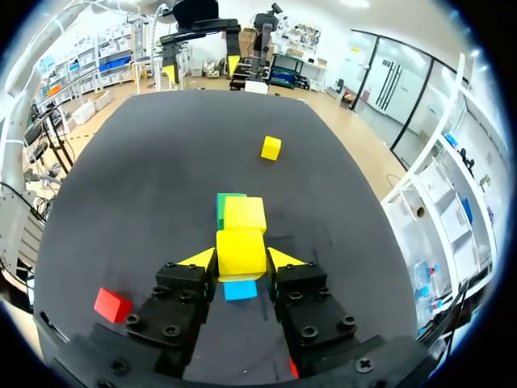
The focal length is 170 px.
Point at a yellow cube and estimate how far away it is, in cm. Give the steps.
Pixel: (271, 145)
Opposite edges: (268, 158), (274, 137)
Span in the image = sqrt((274 - 268)**2 + (158 - 137)**2) = 22 px
Actual span ~ 4.1 cm
Depth = focal length * actual span / span in the image = 170 * 4.1 / 22 = 31.7 cm
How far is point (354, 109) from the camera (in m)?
3.383
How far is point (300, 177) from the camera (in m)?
0.299
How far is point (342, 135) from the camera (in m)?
2.211
